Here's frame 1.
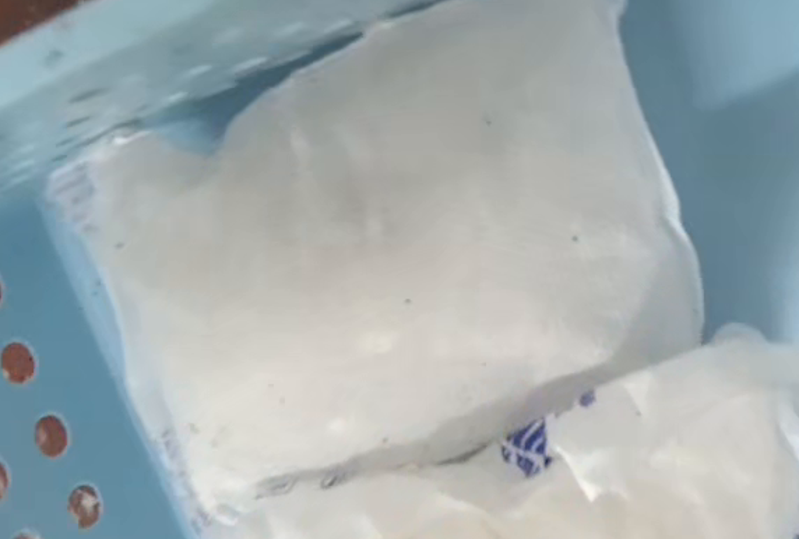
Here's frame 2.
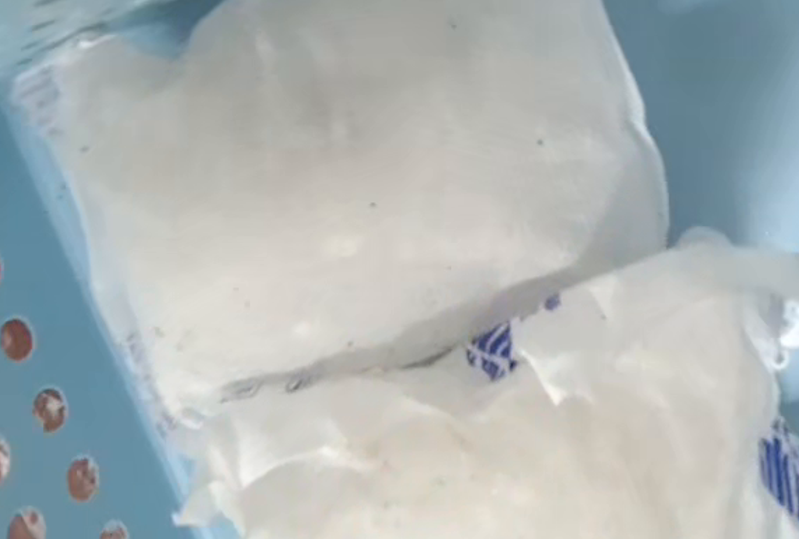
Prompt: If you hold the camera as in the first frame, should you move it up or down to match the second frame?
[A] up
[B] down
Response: [B]

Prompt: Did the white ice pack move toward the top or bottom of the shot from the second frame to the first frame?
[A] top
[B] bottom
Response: [B]

